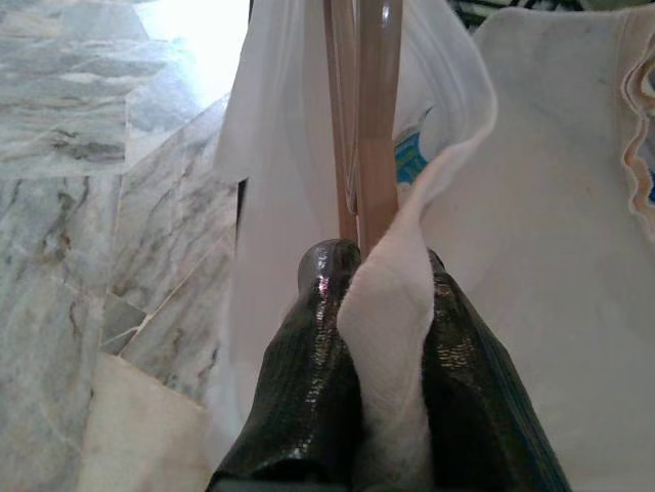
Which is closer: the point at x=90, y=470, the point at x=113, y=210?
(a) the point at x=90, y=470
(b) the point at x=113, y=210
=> (a) the point at x=90, y=470
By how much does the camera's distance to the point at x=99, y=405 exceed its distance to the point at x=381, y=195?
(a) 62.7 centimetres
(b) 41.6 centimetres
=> (a) 62.7 centimetres
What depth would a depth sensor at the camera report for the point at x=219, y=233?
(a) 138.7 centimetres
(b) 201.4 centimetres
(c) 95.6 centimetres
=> (c) 95.6 centimetres
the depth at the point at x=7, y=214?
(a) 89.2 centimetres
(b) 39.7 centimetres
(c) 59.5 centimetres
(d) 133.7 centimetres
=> (a) 89.2 centimetres
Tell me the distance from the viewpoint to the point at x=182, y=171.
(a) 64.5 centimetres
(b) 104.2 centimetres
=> (b) 104.2 centimetres
